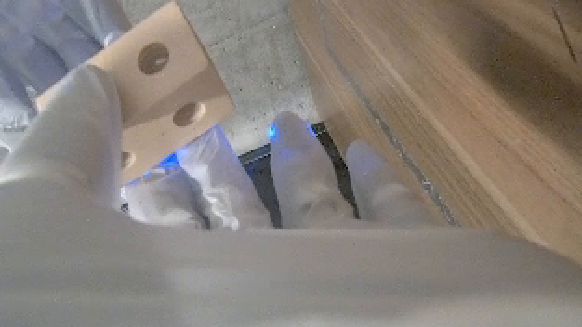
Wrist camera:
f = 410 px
### Ranking the surface at (x=538, y=194) and the block seen at (x=155, y=91) by distance from the camera, which comes out farther?
That's the surface at (x=538, y=194).

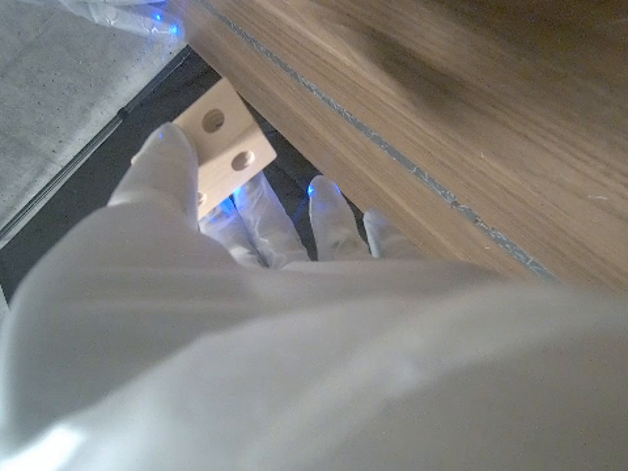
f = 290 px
### Ranking the wooden block seen at (x=225, y=141) and the surface at (x=618, y=181) by distance from the camera, which comes out farther?
That's the surface at (x=618, y=181).

